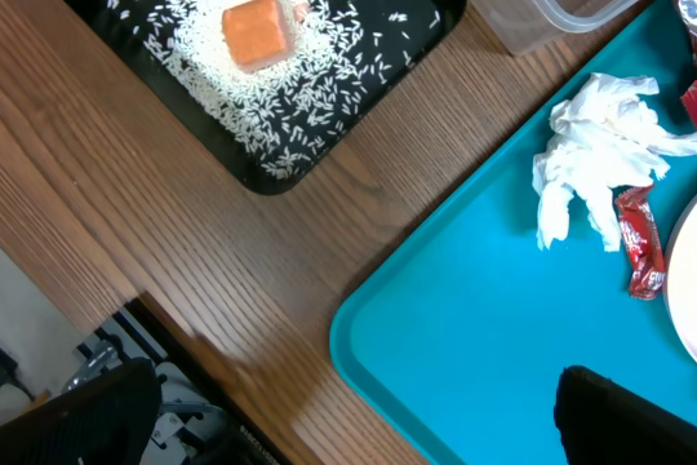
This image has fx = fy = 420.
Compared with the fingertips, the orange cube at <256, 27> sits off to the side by 2.6 inches to the left.
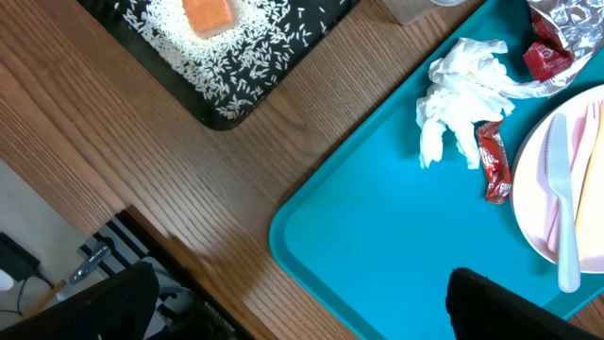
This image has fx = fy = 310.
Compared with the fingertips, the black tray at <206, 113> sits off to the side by 3.7 inches to the left.
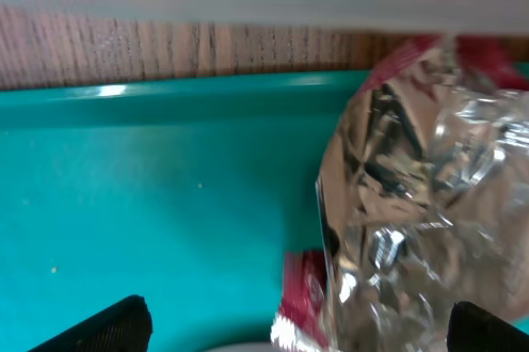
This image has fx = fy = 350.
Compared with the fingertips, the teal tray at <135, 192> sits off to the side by 2.7 inches to the left.
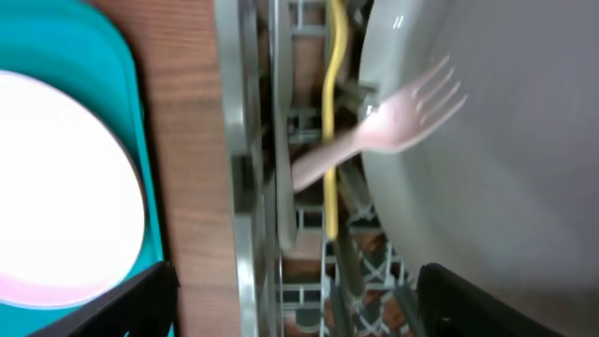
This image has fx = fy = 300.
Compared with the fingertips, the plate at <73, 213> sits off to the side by 7.2 inches to the left.
